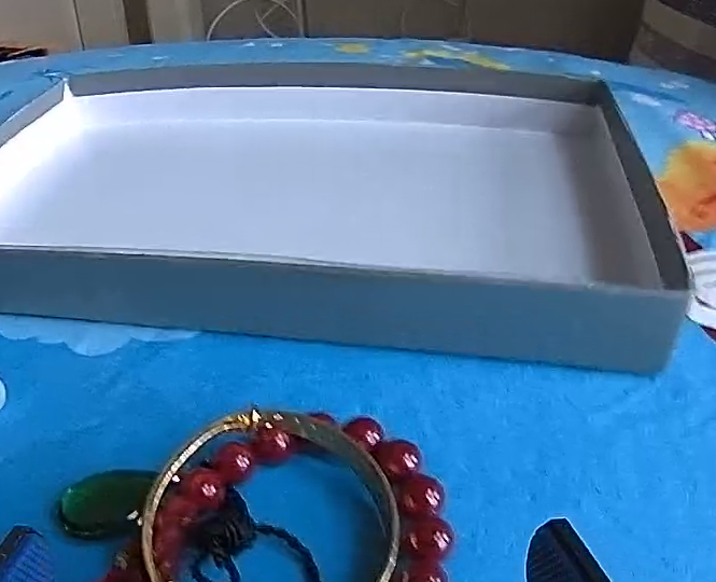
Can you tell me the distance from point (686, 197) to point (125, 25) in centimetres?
92.6

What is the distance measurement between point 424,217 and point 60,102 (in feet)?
0.74

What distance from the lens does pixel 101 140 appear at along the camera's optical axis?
33.7cm

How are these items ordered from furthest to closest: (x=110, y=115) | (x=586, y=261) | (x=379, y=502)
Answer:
(x=110, y=115) → (x=586, y=261) → (x=379, y=502)

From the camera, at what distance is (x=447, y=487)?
0.17m

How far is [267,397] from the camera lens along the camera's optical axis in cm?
19.2

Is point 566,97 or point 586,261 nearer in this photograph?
point 586,261

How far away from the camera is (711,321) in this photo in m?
0.21

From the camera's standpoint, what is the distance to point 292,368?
20.1 centimetres

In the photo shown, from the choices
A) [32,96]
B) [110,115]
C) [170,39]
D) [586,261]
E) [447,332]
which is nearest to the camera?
[447,332]

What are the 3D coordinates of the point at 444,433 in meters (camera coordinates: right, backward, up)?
(0.024, -0.180, -0.039)

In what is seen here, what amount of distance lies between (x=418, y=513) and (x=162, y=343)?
10.6 cm

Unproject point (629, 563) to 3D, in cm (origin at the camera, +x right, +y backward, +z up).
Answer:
(6.9, -14.6, -6.5)

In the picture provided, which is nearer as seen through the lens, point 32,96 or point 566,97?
point 566,97

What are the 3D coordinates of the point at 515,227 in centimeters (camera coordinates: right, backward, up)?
(6.2, -25.6, 2.5)

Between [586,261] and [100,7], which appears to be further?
[100,7]

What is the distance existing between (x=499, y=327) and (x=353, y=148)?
150 millimetres

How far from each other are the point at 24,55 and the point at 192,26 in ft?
0.85

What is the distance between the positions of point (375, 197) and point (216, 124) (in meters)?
0.12

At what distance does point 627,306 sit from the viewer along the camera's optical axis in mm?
178

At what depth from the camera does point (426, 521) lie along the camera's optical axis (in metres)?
0.15

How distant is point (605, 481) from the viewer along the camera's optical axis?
0.17m

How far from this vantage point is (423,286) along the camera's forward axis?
0.605 feet
